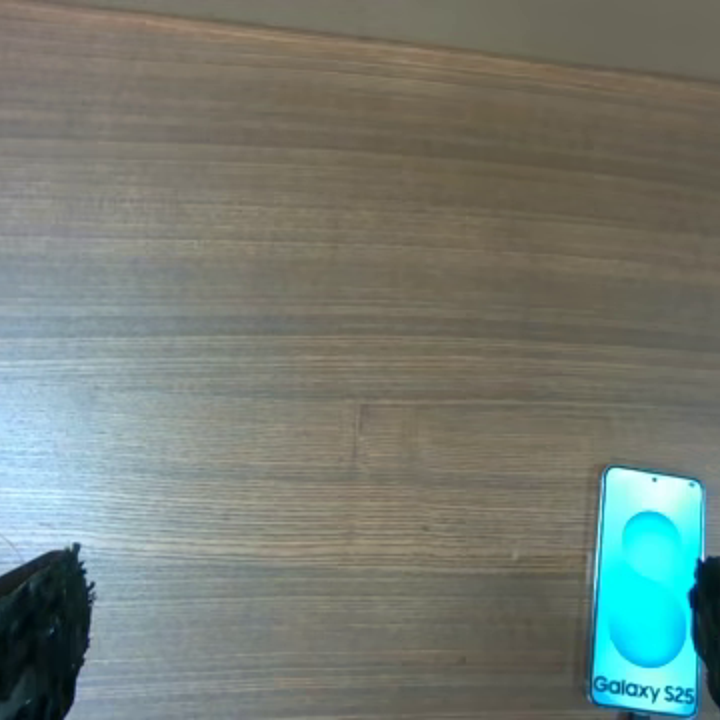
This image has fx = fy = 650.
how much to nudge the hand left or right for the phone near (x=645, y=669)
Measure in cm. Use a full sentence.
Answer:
The side-to-side move that centers the gripper on the phone near (x=645, y=669) is 15.0 centimeters to the right.
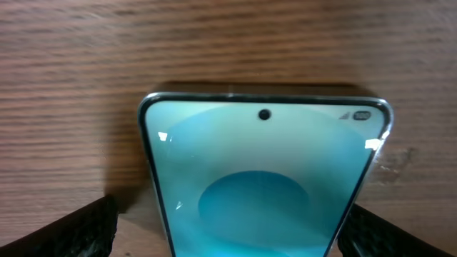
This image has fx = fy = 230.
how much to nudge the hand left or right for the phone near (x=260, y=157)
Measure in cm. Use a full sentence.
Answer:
The side-to-side move that centers the gripper on the phone near (x=260, y=157) is 1.1 centimeters to the right.
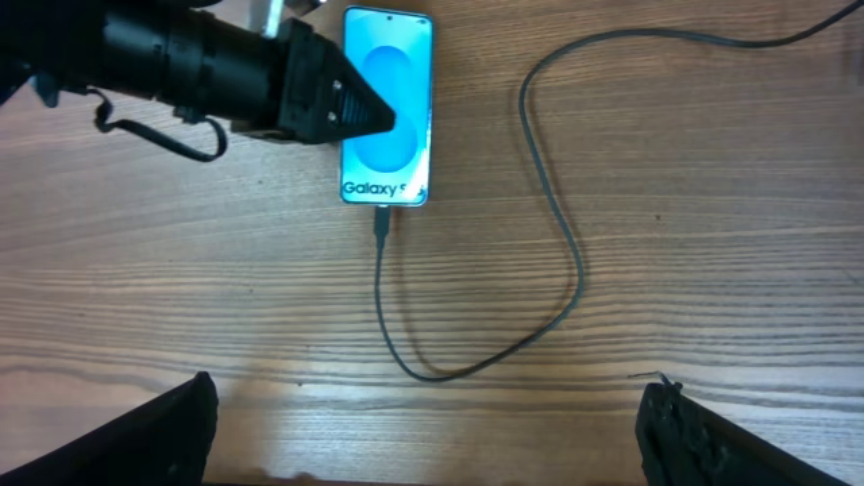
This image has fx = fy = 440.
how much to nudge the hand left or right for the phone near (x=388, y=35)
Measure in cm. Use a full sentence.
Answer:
The side-to-side move that centers the gripper on the phone near (x=388, y=35) is 3.2 centimeters to the left.
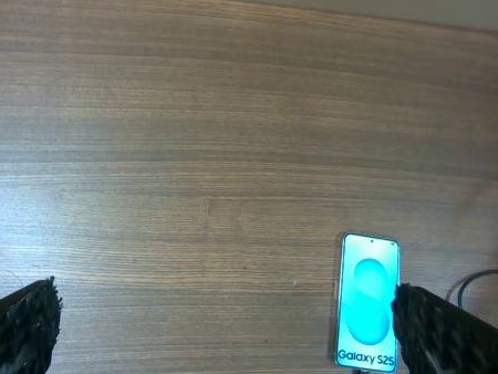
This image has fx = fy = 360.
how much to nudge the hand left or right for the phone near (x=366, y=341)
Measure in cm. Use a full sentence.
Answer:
The side-to-side move that centers the gripper on the phone near (x=366, y=341) is 15.1 centimeters to the right.
